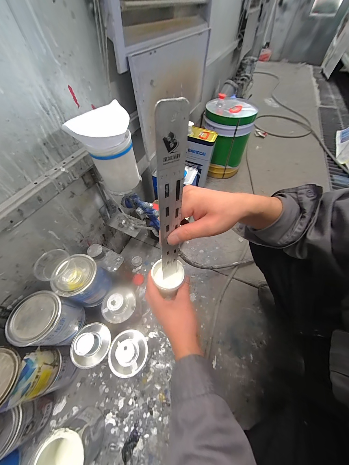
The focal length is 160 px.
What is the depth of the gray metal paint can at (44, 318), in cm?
40.7
